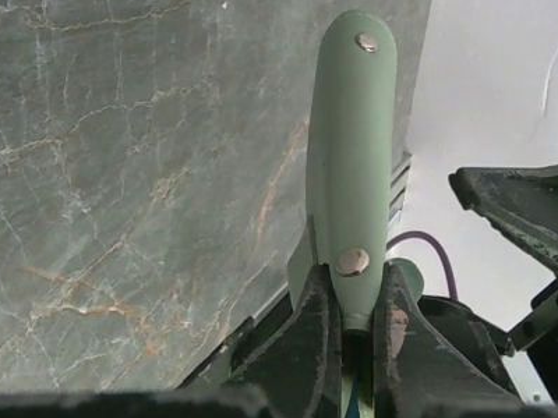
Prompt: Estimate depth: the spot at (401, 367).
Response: 8.2 cm or so.

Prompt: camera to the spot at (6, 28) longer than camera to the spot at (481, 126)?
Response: no

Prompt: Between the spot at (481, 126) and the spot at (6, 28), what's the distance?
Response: I get 56.9 cm.

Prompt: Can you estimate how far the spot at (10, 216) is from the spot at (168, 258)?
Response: Around 9.6 cm, point to point.

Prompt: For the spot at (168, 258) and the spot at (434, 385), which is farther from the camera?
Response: The farther one is the spot at (168, 258).

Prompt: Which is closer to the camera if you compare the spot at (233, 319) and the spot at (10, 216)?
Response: The spot at (10, 216) is closer.

